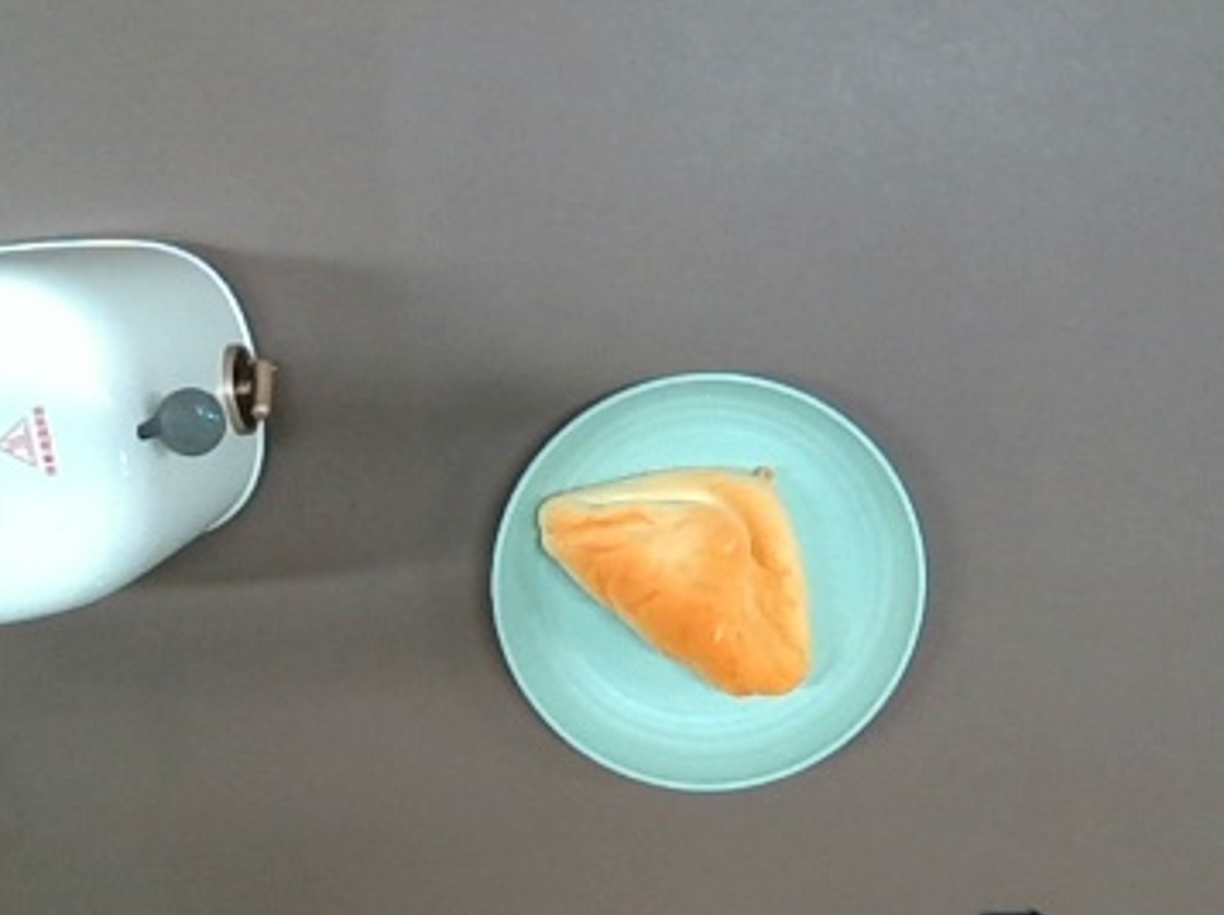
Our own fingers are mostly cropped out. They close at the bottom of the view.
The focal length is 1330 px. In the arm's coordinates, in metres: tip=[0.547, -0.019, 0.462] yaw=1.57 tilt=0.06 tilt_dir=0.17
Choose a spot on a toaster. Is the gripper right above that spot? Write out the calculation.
Toaster: pixel (1, 430)
Spot straight below the gripper: (656, 386)
Offset right in the picture ≈ -0.221 m
Offset up in the picture ≈ 0.009 m (measured in the arm's xy plane; from this camera angle, the point appears below the landing spot)
Picture right, in the arm's axes = (cos(yaw), sin(yaw)) = (cos(1.57), sin(1.57)) = (0.001, 1.000)
Picture up, in the arm's axes = (-sin(yaw), cos(yaw)) = (-1.000, 0.001)
Move = offset right * picture right + offset up * picture up = -0.221 * (0.001, 1.000) + 0.009 * (-1.000, 0.001) = (-0.009, -0.221) m
New position = tip + move = (0.547, -0.019) + (-0.009, -0.221) = (0.538, -0.240) m
Length of the move = sqrt((-0.009)^2 + (-0.221)^2) = 0.221 m
Lined up (within 0.02 m)? 0.221 >= 0.02, so no
